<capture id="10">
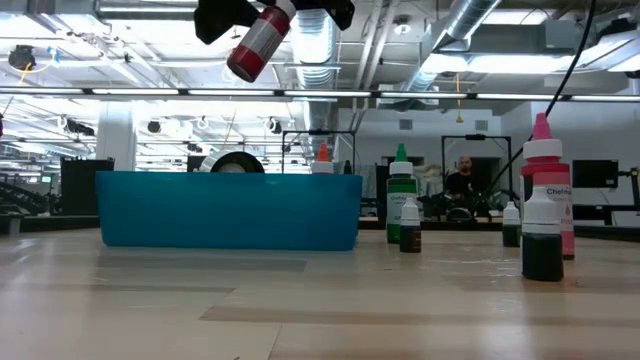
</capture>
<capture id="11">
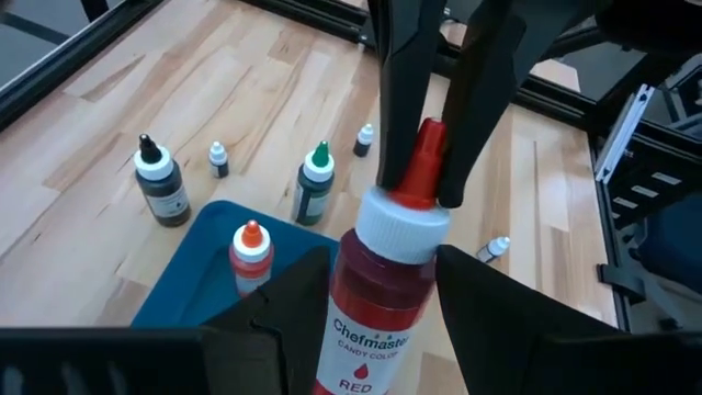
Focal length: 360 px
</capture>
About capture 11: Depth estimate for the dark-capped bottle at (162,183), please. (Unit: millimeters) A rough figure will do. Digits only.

301

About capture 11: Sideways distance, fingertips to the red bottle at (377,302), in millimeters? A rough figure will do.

left: 3

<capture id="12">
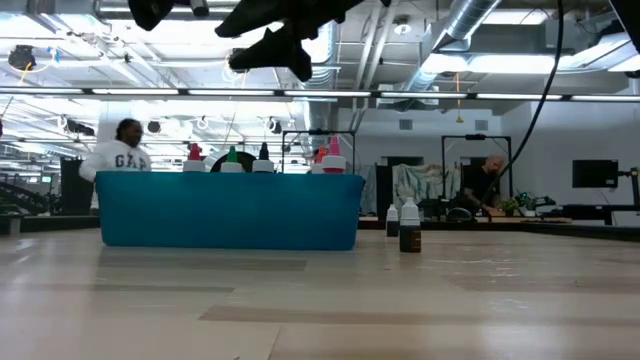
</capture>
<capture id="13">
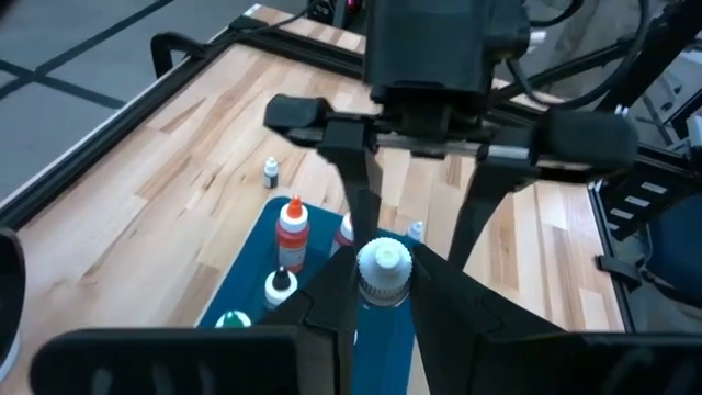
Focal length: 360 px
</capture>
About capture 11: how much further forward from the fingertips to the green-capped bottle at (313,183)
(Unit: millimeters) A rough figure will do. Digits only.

222

